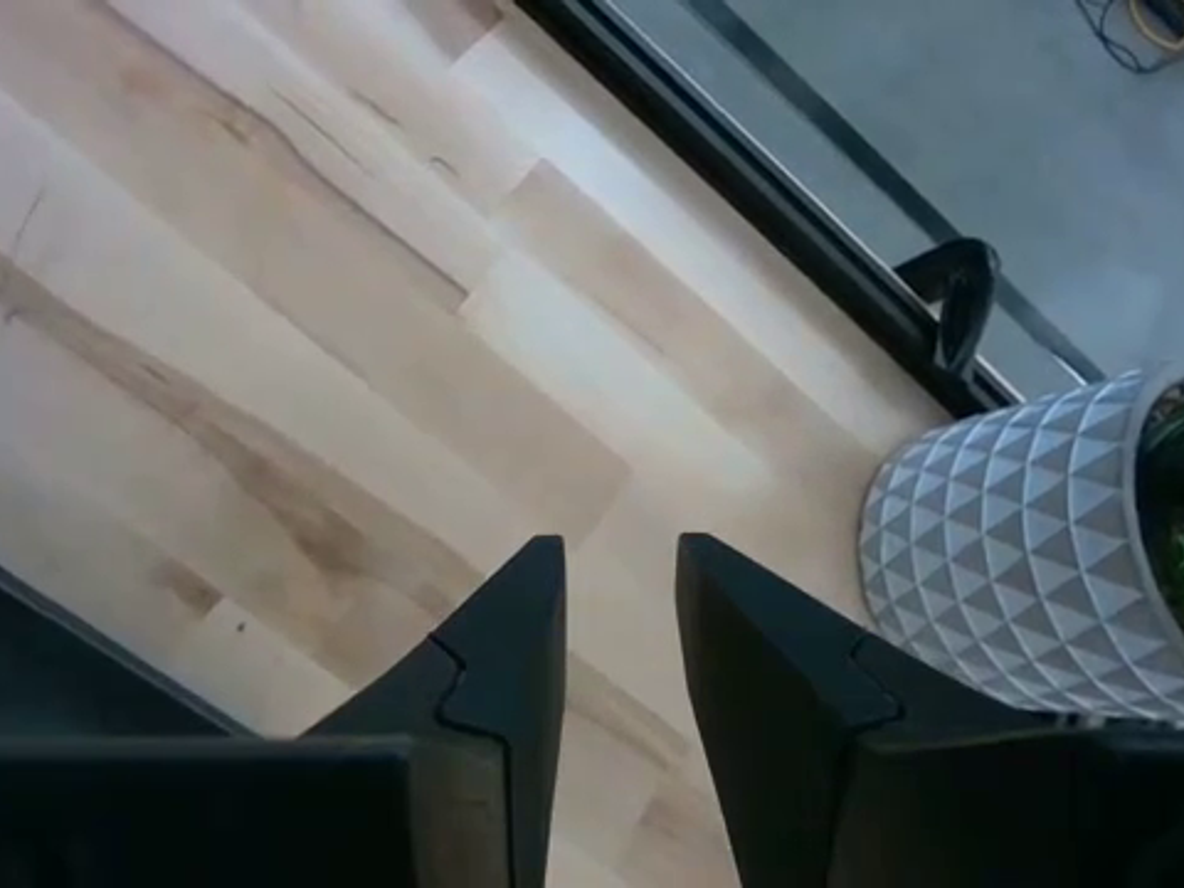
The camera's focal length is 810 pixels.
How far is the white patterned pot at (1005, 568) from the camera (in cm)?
31.8
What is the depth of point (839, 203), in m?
1.638
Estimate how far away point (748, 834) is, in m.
0.081
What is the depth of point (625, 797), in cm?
30.6
